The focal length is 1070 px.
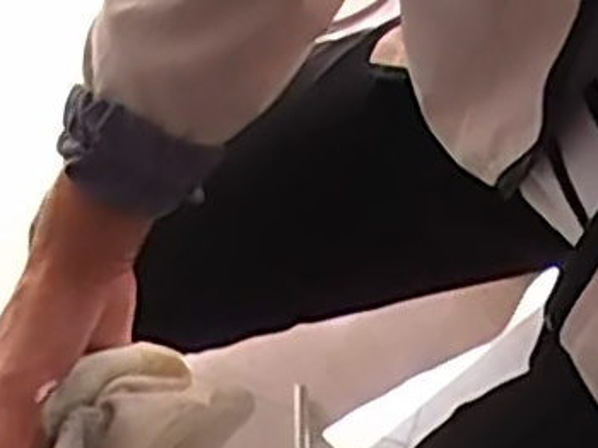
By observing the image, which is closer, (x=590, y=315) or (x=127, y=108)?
(x=590, y=315)

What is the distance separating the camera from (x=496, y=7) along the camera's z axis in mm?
367

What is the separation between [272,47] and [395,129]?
0.426 feet

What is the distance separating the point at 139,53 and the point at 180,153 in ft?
0.163

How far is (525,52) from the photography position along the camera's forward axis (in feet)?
1.239

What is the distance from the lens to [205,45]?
486 mm

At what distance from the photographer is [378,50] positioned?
604 mm

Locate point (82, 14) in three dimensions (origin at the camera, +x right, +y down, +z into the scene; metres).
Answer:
(-0.389, -0.377, 1.906)

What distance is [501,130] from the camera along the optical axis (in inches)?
16.51

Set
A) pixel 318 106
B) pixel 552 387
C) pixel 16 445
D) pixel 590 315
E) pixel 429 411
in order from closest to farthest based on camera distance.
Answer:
1. pixel 590 315
2. pixel 552 387
3. pixel 16 445
4. pixel 318 106
5. pixel 429 411

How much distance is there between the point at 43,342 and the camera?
477 millimetres

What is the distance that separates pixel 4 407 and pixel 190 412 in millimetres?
88

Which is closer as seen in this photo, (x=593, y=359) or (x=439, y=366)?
(x=593, y=359)

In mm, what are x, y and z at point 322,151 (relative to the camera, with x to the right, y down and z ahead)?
(13, -41, 607)

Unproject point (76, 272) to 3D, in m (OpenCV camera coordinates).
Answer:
(-0.101, 0.022, 0.483)

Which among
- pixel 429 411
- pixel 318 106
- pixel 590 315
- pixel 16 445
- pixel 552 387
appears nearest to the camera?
pixel 590 315

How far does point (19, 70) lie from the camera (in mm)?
1703

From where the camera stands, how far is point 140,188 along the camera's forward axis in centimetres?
49.5

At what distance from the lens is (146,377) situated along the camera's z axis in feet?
1.749

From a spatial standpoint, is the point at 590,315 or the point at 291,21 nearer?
the point at 590,315

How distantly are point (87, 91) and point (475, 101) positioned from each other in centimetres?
18.5

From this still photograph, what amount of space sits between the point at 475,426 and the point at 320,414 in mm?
419

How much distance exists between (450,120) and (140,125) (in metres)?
0.140
